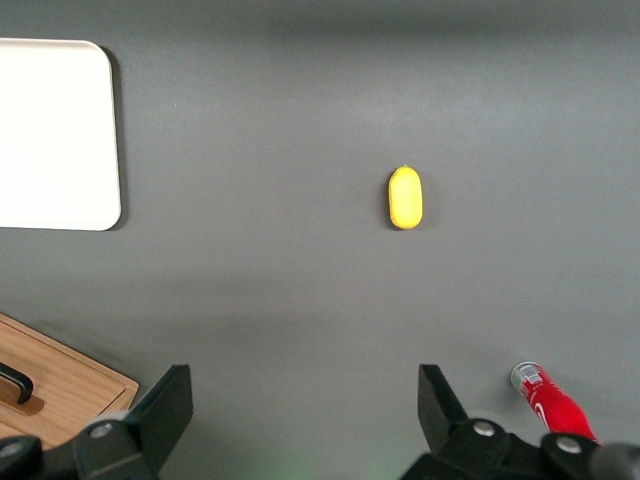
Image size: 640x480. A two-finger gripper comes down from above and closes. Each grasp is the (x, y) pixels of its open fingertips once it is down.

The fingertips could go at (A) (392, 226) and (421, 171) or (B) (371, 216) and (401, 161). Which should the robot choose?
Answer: A

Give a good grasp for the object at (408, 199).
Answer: [[380, 200], [425, 195]]

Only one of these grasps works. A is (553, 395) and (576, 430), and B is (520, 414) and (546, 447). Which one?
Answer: A

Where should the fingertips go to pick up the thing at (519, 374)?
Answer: [[529, 421], [596, 408]]

